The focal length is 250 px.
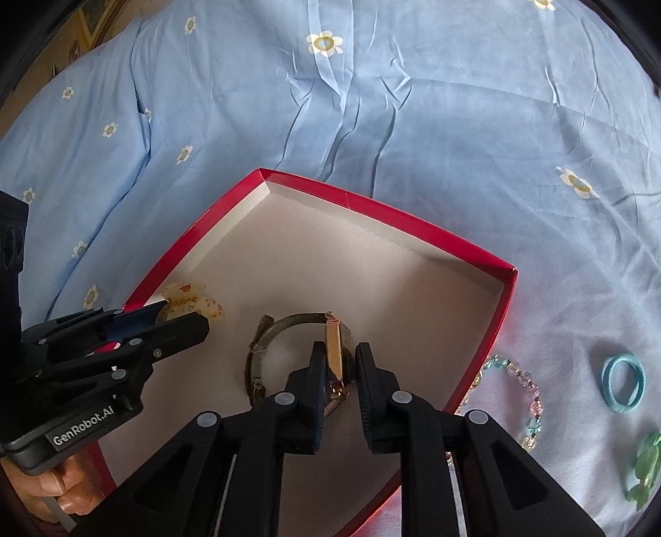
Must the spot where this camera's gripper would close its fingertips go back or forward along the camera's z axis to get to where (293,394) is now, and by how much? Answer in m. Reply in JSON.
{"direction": "back", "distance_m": 0.049}

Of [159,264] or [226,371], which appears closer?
[226,371]

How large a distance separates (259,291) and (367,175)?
0.431 feet

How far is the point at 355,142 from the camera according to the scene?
0.234m

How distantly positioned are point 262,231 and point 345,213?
6.9cm

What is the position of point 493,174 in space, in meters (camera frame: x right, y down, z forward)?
(0.127, -0.088, 0.161)

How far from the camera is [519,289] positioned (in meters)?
0.121

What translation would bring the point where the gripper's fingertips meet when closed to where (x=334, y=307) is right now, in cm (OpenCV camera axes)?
(-0.2, -2.2, 1.7)

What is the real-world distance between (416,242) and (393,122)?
175mm

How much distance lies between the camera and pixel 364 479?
91 mm

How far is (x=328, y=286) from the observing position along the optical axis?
155 millimetres

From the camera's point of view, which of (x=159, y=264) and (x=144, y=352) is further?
(x=159, y=264)

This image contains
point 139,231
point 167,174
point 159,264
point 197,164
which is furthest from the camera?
point 167,174

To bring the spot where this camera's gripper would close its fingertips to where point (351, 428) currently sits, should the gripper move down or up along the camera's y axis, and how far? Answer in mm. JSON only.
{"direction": "down", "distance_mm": 32}

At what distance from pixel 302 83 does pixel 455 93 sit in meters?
0.194

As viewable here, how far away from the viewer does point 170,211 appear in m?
0.283

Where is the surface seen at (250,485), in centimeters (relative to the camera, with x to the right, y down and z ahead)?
(-2.0, 4.7, 4.2)

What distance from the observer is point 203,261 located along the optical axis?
0.191m

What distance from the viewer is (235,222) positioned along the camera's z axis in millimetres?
204

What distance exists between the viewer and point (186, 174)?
33.5cm

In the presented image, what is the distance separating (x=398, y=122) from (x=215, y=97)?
327mm

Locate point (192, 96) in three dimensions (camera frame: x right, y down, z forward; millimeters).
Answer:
(-280, -365, 336)

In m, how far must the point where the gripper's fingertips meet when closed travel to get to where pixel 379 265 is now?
0.059

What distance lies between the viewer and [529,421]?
0.085 meters

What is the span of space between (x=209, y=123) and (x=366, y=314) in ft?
1.437

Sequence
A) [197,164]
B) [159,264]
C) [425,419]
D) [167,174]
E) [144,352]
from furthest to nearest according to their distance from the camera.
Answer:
[167,174] → [197,164] → [159,264] → [144,352] → [425,419]

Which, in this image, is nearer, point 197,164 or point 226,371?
point 226,371
